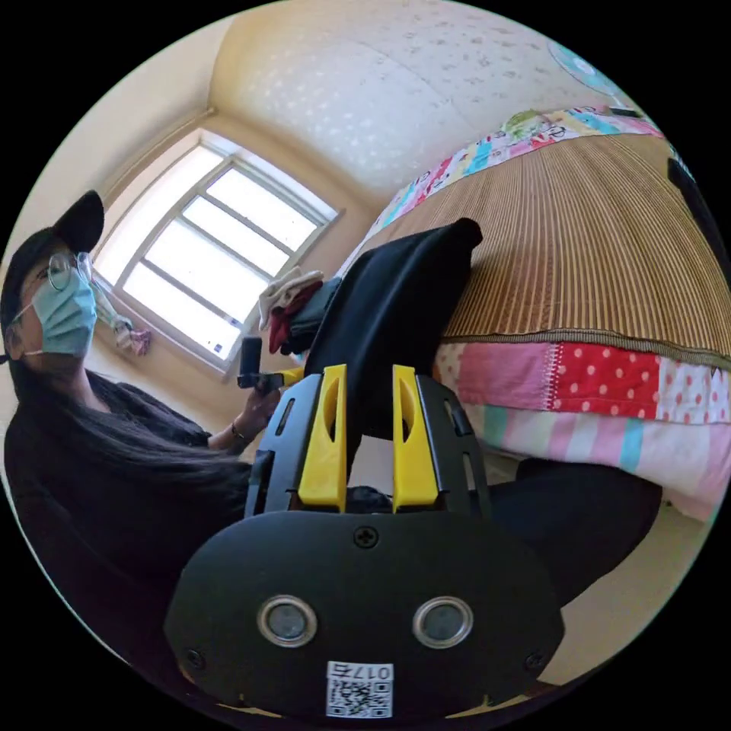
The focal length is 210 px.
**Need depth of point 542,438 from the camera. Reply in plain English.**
It's about 15.1cm away.

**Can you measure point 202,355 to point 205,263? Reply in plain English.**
About 78.3cm.

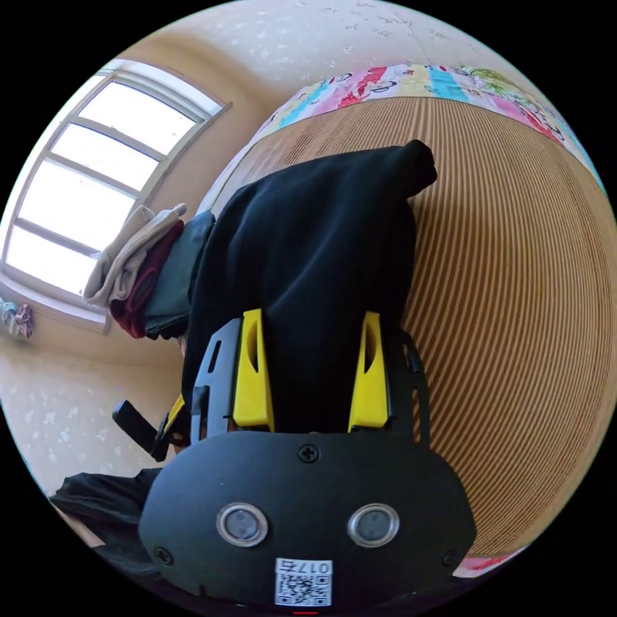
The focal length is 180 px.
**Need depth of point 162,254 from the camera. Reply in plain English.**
It's about 33.0cm away.

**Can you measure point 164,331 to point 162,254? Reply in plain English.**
About 18.3cm.

